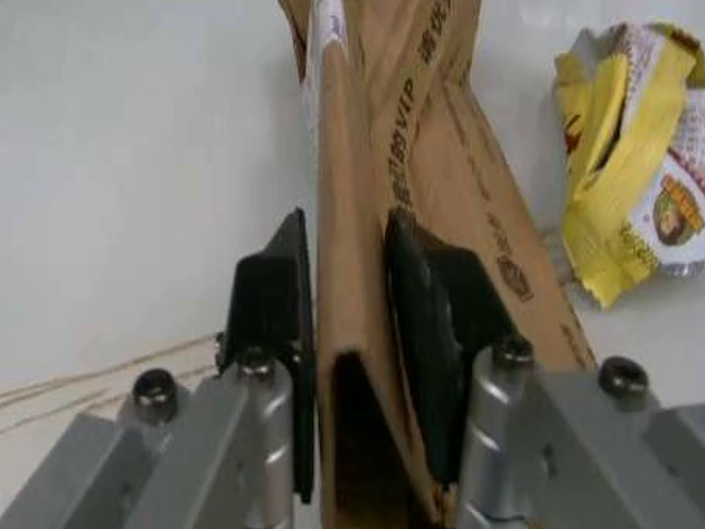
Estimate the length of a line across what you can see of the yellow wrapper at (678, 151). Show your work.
Actual span ≈ 8.5 cm
Edges: (673, 26), (683, 272)
Span in the image = sqrt((683 - 673)^2 + (272 - 26)^2) = 246 px
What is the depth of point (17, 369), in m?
0.188
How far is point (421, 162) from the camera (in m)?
0.159
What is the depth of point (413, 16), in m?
0.162
